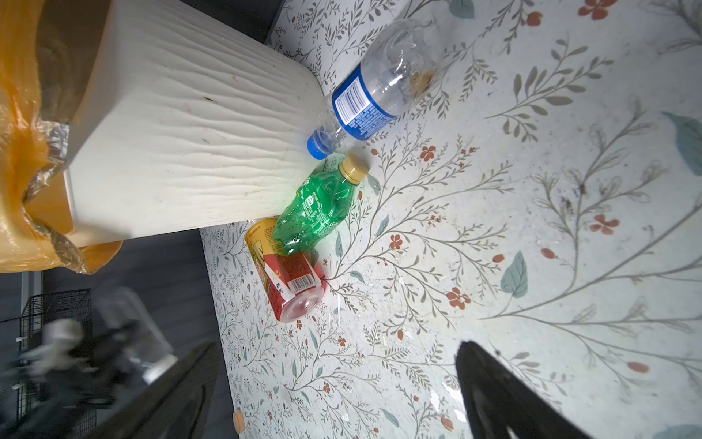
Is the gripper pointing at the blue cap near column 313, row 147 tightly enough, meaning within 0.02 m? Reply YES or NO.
NO

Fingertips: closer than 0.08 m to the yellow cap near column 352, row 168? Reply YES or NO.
NO

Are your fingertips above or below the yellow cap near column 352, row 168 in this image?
Below

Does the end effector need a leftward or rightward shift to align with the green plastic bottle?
Left

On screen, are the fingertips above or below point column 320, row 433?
Above

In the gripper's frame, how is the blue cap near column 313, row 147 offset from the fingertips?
Left 0.027 m, then up 0.023 m, then forward 0.231 m

